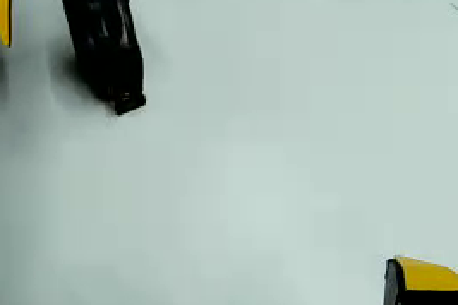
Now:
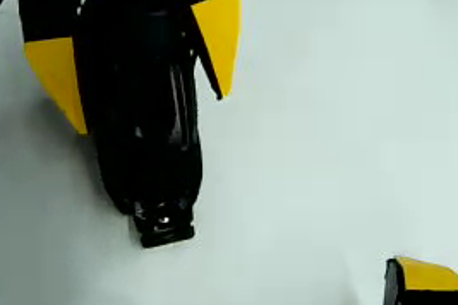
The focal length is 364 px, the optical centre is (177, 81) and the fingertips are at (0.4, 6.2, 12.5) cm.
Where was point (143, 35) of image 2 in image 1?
out of view
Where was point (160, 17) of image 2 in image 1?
out of view
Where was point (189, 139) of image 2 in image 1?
[132, 43]
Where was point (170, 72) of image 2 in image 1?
[116, 1]
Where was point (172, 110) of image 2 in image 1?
[120, 21]
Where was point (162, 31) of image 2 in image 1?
out of view
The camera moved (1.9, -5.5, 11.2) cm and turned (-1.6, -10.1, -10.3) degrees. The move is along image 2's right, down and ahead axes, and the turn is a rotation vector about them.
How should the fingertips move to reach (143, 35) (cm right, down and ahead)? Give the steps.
Match in image 1: out of view, so can't triangulate
Depth by eye ~ 13.1 cm
Right of the camera = (x - centre x) * depth / focal length = (143 - 177) * 13.1 / 364 = -1.2 cm
Down from the camera = (y - centre y) * depth / focal length = (35 - 81) * 13.1 / 364 = -1.7 cm
Offset = (right, down, depth) - fingertips = (-1.2, -1.7, 13.1) - (0.4, 6.2, 12.5) = (-1.6, -7.9, 0.6) cm
Between the fingers? no
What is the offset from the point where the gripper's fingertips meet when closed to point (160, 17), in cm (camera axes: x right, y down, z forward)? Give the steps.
Match in image 1: out of view, so can't triangulate
Depth by eye ~ 13.4 cm
Right of the camera = (x - centre x) * depth / focal length = (160 - 177) * 13.4 / 364 = -0.6 cm
Down from the camera = (y - centre y) * depth / focal length = (17 - 81) * 13.4 / 364 = -2.4 cm
Offset = (right, down, depth) - fingertips = (-0.6, -2.4, 13.4) - (0.4, 6.2, 12.5) = (-1.0, -8.6, 0.9) cm
Between the fingers? no
